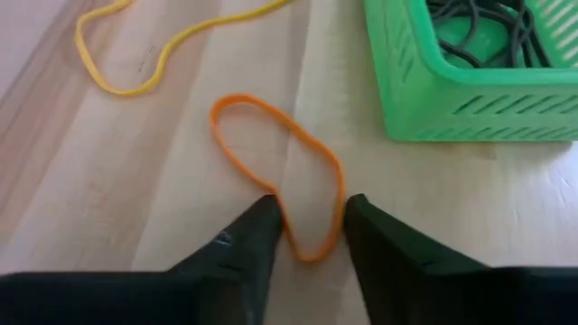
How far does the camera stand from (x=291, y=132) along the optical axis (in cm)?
12.2

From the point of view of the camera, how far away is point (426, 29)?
9.0 cm

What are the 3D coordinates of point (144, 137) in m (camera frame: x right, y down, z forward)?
(-0.058, -0.009, 0.119)

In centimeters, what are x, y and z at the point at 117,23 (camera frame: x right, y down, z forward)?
(-8.2, -6.5, 14.0)

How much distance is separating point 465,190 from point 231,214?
0.091m

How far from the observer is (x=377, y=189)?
11.2cm

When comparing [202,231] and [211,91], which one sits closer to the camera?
[202,231]

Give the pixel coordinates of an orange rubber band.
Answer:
(280, 171)

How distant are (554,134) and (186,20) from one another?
0.167 m

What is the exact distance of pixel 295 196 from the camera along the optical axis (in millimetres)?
110

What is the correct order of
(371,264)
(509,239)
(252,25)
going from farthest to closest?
(252,25), (509,239), (371,264)

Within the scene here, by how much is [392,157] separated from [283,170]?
1.74 inches

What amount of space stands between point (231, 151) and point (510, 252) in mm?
110

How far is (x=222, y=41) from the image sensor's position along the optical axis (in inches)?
5.46

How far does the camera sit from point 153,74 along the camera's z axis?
0.130 m

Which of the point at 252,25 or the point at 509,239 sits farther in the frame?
the point at 252,25

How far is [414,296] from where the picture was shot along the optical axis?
6.2 centimetres

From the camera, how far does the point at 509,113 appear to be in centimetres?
10.1
